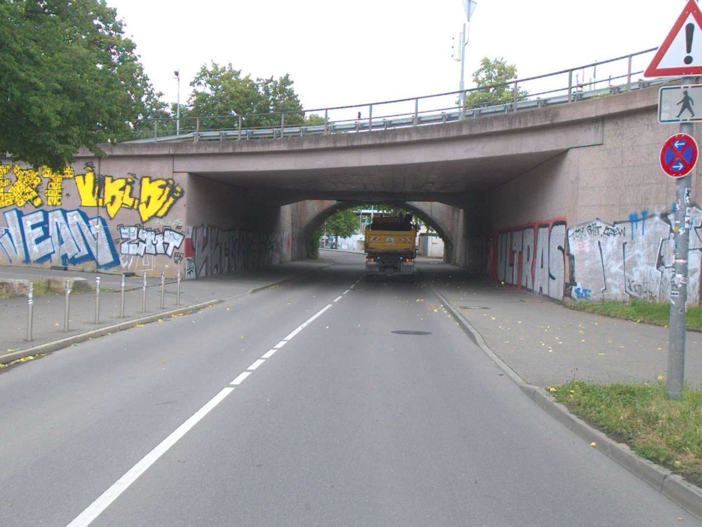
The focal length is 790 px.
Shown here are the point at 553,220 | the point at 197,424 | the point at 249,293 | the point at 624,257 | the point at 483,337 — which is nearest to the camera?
the point at 197,424

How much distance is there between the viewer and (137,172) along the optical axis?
3445 centimetres

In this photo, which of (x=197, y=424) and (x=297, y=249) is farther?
(x=297, y=249)

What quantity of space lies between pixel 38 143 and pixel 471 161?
47.5 ft

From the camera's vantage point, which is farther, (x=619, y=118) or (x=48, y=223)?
(x=48, y=223)

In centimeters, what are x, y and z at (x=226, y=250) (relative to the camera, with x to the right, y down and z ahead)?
(-660, -66, 4161)

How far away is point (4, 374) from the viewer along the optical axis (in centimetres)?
1014

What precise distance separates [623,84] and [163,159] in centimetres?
1943

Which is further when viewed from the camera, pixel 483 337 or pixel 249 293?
pixel 249 293

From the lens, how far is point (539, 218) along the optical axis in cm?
2824

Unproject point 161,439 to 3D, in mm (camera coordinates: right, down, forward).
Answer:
(-1628, 1434, 6741)

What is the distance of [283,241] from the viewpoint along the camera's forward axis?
63647 millimetres

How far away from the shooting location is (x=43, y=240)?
35524mm

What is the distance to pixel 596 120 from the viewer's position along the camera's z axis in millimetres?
23010

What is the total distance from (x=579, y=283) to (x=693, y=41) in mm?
15992

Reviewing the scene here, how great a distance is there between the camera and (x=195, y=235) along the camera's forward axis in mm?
35017

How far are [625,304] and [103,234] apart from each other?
2313 cm

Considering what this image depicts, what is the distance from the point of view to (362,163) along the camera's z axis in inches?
1174

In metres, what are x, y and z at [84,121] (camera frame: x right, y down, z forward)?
(-7.66, -3.90, 22.49)

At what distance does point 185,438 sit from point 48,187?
31635mm

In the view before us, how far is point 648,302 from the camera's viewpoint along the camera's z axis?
19604 mm

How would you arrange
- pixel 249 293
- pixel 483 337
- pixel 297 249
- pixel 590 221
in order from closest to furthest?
pixel 483 337 < pixel 590 221 < pixel 249 293 < pixel 297 249

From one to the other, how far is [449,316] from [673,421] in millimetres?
13400
